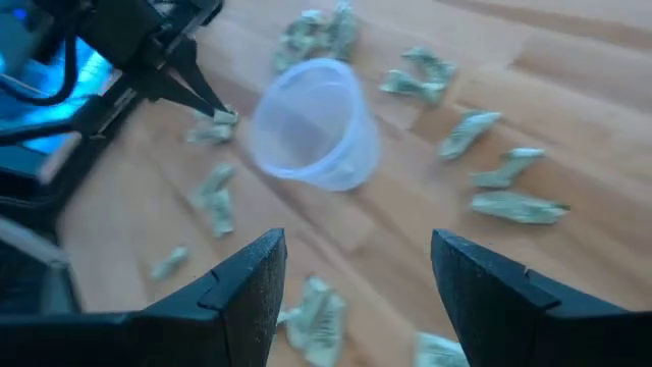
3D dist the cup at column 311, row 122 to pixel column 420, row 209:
14 cm
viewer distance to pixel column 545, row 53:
28 cm
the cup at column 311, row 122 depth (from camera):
34 cm
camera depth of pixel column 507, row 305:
7 cm
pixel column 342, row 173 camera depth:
28 cm
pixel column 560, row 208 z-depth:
23 cm
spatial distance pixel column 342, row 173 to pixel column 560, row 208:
16 cm
